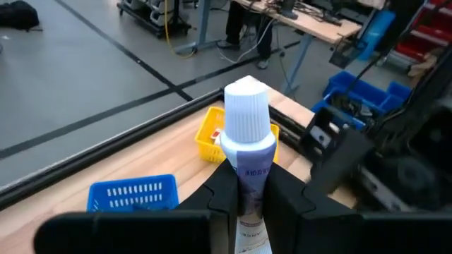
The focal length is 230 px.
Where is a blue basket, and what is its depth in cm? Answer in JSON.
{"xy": [128, 195], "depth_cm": 33.6}
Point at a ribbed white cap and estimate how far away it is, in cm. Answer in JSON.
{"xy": [247, 116], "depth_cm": 7.8}
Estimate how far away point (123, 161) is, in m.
0.411
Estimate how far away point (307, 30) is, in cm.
158.6
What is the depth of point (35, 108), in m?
1.567
